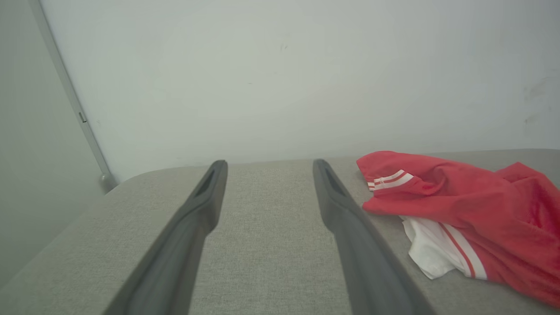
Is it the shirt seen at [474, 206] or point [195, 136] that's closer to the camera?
The shirt seen at [474, 206].
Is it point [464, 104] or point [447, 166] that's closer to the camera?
Point [447, 166].
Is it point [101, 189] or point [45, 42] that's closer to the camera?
Point [45, 42].
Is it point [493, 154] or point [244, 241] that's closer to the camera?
Point [244, 241].
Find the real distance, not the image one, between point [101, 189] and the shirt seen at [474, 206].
96.2cm.
